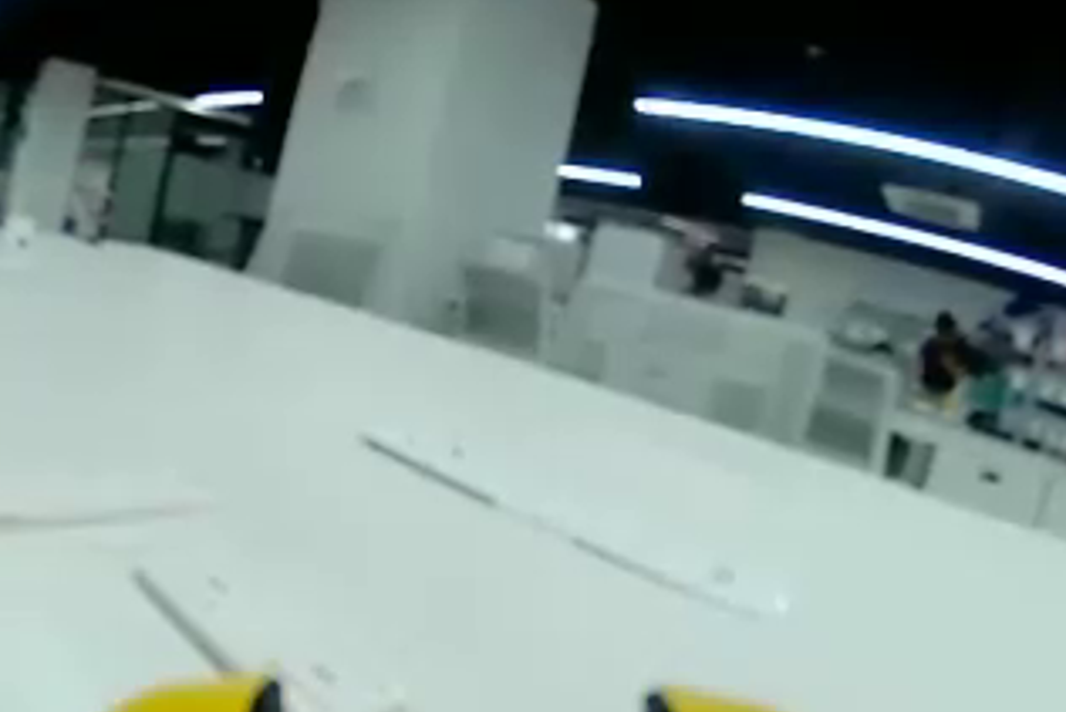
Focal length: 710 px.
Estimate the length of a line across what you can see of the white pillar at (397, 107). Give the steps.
Real size ≈ 138.5 cm
Edge pixels: (302, 84), (564, 149)
Apparent size = √((564 − 302)² + (149 − 84)²) = 270 px
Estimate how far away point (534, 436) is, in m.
0.564
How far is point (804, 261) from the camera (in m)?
4.139
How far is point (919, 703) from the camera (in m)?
0.221
